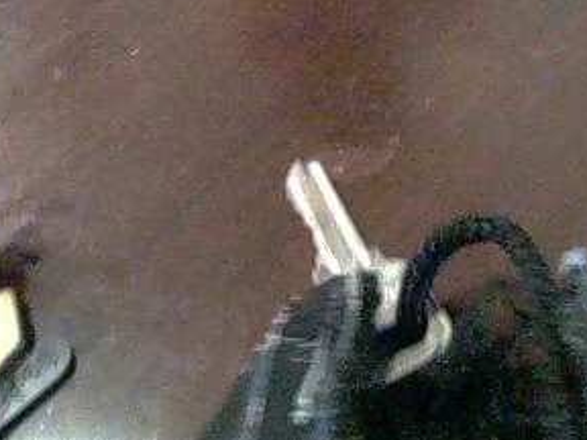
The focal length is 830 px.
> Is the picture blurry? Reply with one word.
Yes
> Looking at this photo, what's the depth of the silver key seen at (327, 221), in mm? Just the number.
145
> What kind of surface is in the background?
It is a smooth, dark brown surface that looks like a tabletop.
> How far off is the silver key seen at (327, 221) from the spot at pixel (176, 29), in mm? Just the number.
71
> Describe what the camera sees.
A blurry, close view shows a silver key sticking out beside dark material, with a black cord looped near it. Behind them is a plain dark brown surface. Part of a black object and something pale yellow show at the lower left edge.
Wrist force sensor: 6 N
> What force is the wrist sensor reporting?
6 N
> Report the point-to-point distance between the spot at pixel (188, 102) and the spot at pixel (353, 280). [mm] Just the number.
79
